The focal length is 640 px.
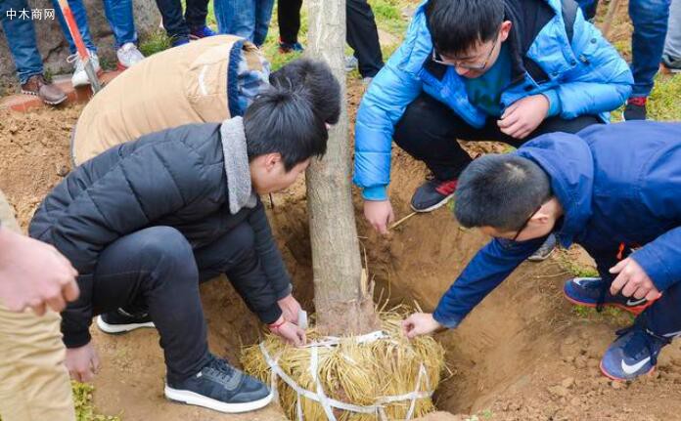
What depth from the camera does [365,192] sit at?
115 inches

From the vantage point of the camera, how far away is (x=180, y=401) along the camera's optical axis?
2342 millimetres

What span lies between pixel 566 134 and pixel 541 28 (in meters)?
0.63

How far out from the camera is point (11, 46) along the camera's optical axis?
3.65m

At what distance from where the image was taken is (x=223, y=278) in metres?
3.13

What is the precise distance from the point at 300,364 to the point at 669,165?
1.62 meters

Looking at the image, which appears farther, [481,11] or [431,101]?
[431,101]

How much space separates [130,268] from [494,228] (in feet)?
3.81

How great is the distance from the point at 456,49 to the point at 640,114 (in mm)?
1962

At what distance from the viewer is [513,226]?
2025 mm

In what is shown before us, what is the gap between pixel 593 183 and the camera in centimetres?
212

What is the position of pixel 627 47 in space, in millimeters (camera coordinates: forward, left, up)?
(4988, -2256, 1284)

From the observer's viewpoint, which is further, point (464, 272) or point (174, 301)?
point (464, 272)

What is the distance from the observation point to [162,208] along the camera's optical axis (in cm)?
203

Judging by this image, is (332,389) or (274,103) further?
(332,389)

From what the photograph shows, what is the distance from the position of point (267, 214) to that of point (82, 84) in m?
1.50

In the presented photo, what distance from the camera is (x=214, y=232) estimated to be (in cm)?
227

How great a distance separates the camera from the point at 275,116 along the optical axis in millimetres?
2092

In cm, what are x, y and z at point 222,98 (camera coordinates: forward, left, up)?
(237, 44, 42)

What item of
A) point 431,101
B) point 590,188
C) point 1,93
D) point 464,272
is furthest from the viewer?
point 1,93

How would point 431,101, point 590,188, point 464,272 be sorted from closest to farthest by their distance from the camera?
point 590,188, point 464,272, point 431,101

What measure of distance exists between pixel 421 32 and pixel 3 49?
2.76m

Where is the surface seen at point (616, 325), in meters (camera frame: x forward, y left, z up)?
(2.66, -1.16, -0.48)
